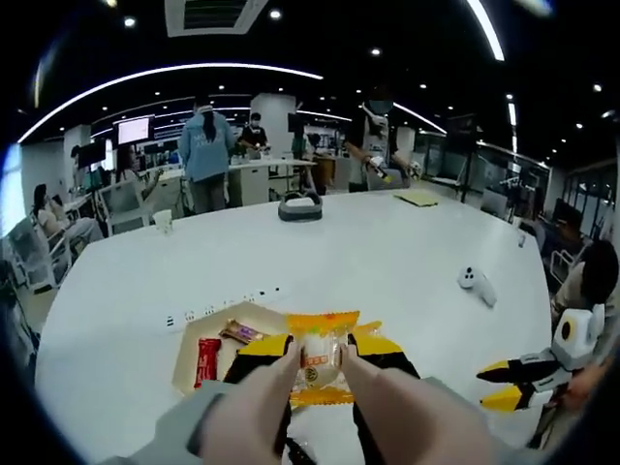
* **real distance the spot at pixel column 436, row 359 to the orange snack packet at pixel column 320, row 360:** 27 cm.
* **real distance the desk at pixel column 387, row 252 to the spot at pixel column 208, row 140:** 176 cm.
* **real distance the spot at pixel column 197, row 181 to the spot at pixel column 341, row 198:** 140 cm.
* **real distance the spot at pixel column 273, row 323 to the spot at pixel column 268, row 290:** 11 cm.
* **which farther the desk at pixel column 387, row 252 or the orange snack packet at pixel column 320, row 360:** The desk.
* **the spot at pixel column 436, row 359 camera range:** 25 cm.
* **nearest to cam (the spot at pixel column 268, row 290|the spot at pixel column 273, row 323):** The spot at pixel column 273, row 323.
